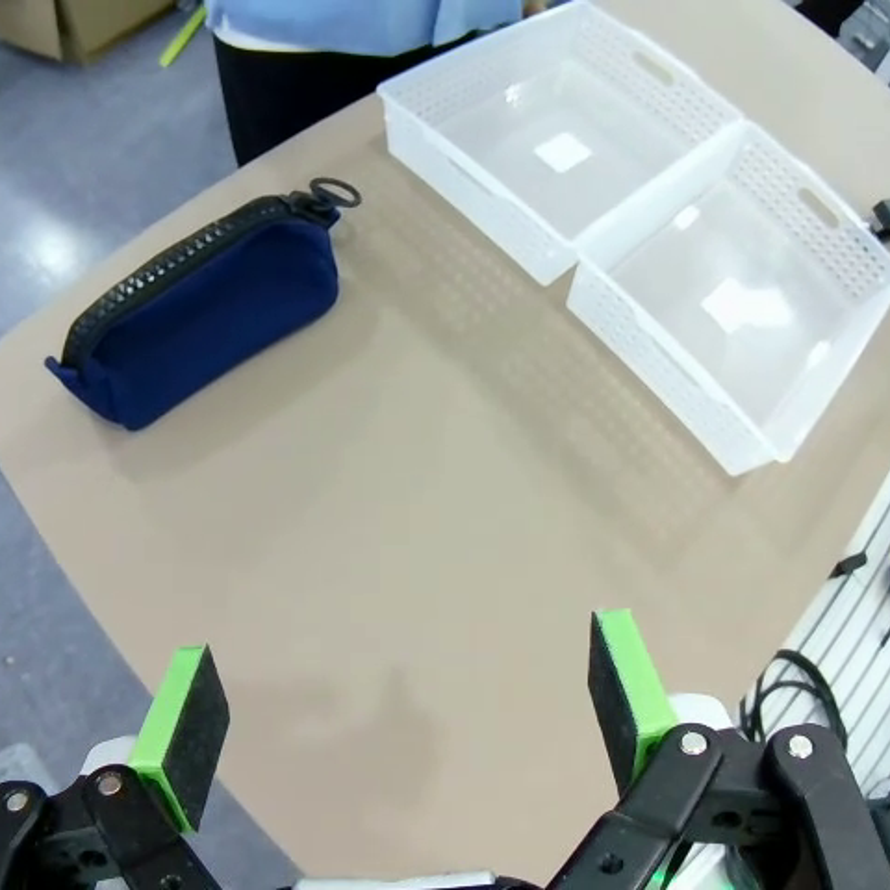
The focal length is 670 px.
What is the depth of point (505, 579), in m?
0.447
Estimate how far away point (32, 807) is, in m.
0.085
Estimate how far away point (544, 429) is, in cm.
48.2
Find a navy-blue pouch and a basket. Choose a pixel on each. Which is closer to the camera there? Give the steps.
Navy-blue pouch: at (249, 279), depth ≈ 45.4 cm
Basket: at (538, 125), depth ≈ 58.0 cm
Compare the depths: 45.4 < 58.0
Closer: navy-blue pouch
